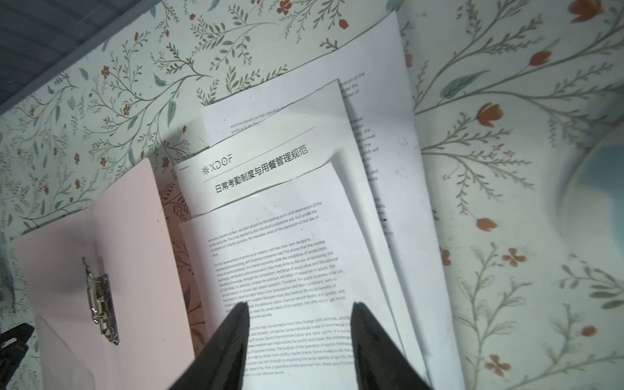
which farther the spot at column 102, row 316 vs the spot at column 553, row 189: spot at column 102, row 316
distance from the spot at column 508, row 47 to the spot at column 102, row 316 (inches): 21.8
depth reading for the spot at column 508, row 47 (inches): 6.0
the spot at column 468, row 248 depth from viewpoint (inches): 6.4
